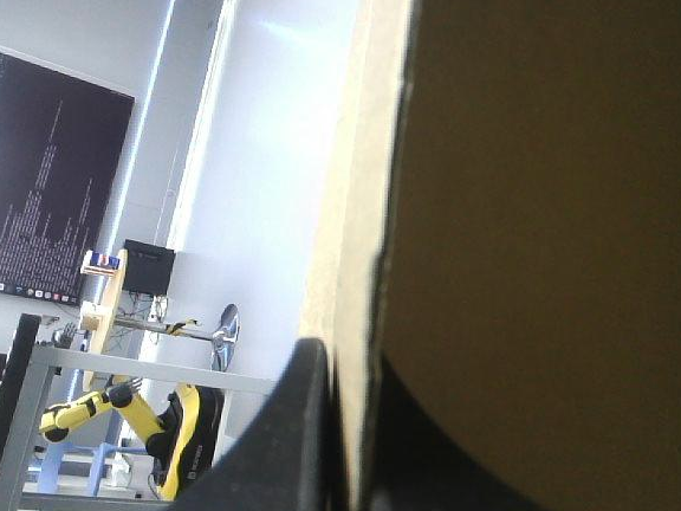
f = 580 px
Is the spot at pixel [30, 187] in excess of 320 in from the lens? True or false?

False

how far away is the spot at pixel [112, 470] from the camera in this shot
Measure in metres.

Somewhere near 3.597 m.

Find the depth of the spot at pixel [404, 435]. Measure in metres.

0.081 m.

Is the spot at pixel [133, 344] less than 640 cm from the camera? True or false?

True

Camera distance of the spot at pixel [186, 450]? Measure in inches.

102.9 in, roughly.

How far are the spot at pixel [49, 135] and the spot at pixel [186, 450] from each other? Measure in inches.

Roughly 99.9 in.

